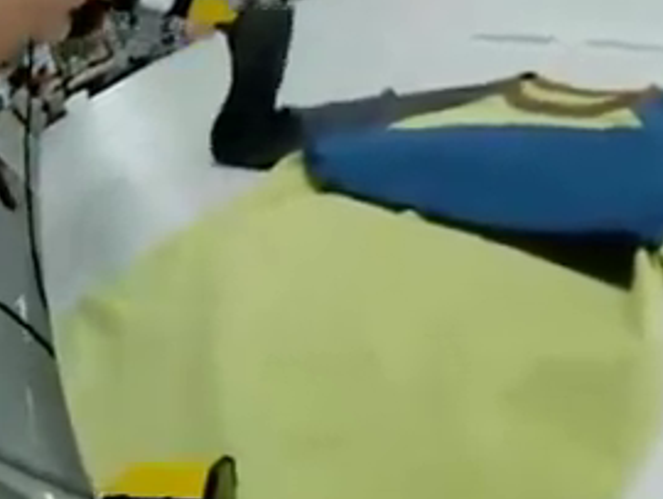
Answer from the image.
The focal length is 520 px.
1. From the camera's point of view, how much farther is pixel (472, 3) than pixel (403, 369)? In cm, please. Round it.
57 cm
2. From the camera's point of view, how much farther is pixel (443, 57) than pixel (136, 394)? In cm, please. Round it.
29 cm
3. From the camera's point of view, how much farther is pixel (214, 215) than pixel (310, 306)? In cm, please. Round it.
13 cm
4. Could you estimate how far pixel (637, 188) is from the camera? In cm, please. Round it.
22 cm
5. I want to know how far pixel (136, 394) is from pixel (637, 188). In cm, please. Round it.
27 cm
6. How far apart, point to point, are pixel (310, 306) and pixel (472, 3)? In cm, please. Round it.
71 cm
